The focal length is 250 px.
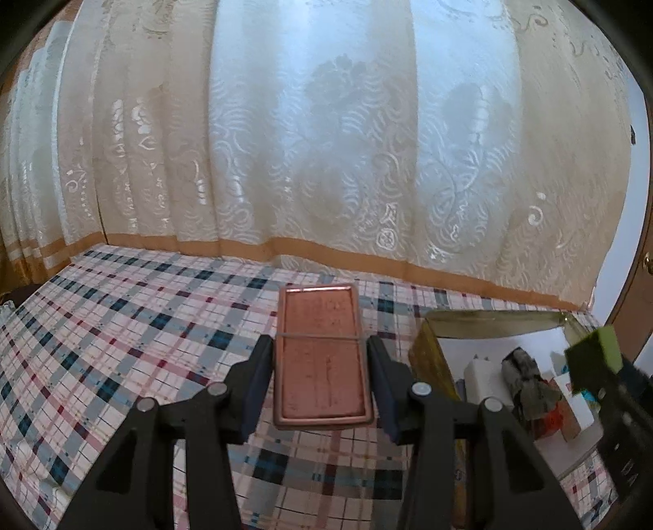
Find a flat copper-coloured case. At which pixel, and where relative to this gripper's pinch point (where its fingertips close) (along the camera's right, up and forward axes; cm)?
(320, 354), offset (0.1, 0.1, -2.4)

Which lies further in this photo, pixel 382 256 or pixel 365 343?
pixel 382 256

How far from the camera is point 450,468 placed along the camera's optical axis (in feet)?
0.14

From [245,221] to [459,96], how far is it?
0.33m

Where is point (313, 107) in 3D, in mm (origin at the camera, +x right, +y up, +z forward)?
(-7, 219, 265)

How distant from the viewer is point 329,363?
103 mm

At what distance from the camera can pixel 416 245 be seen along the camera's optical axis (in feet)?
1.07

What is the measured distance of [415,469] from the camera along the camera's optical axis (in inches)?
1.79

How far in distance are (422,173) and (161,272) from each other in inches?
15.50

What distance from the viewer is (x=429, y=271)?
0.34m

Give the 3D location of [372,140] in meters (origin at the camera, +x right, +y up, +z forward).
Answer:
(0.061, 0.159, 0.251)

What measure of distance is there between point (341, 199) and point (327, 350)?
0.24m

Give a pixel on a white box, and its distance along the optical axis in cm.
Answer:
(479, 373), 15.8 cm

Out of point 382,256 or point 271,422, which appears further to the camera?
point 382,256

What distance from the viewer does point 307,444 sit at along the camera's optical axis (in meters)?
0.15

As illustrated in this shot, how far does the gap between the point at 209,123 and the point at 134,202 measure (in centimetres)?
21.8

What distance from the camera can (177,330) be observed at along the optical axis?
9.24 inches

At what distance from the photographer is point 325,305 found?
0.12 metres

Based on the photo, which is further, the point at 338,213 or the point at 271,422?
the point at 338,213
